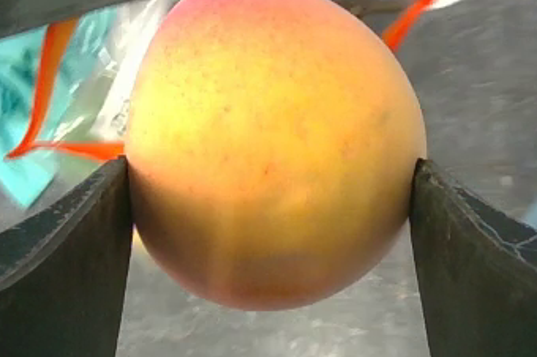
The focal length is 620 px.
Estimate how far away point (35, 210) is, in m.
0.44
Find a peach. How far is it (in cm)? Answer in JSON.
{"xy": [275, 139], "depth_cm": 12.8}
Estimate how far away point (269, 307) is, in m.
0.14
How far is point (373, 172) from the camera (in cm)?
13.2
